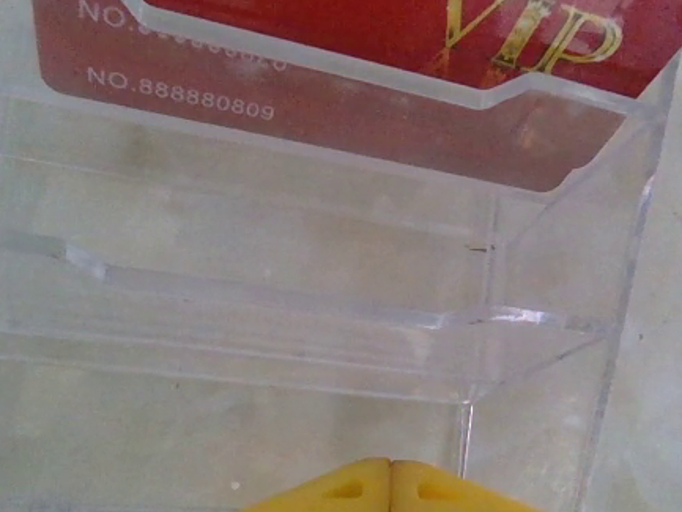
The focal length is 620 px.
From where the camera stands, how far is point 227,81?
9.1 centimetres

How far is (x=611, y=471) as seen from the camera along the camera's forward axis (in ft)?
0.485

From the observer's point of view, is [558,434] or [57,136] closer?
[57,136]

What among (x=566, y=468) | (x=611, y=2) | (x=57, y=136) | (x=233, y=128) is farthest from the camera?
(x=566, y=468)

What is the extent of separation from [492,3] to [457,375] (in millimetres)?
85

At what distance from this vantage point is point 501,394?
0.142 m

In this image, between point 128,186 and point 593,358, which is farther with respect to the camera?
point 593,358

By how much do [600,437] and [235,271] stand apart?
9.7 centimetres

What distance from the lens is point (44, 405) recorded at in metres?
0.120

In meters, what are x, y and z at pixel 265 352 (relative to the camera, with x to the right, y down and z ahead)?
(-0.015, 0.020, 0.129)

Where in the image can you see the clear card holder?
(285, 293)

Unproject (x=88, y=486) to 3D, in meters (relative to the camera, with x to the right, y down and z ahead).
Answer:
(-0.048, 0.044, 0.121)

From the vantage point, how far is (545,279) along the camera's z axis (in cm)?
14.7

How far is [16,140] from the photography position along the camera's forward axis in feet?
0.402

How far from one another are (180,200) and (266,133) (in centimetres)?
3.6

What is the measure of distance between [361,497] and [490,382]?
70mm

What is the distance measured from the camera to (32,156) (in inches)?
4.85

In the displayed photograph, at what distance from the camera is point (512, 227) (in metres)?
0.146
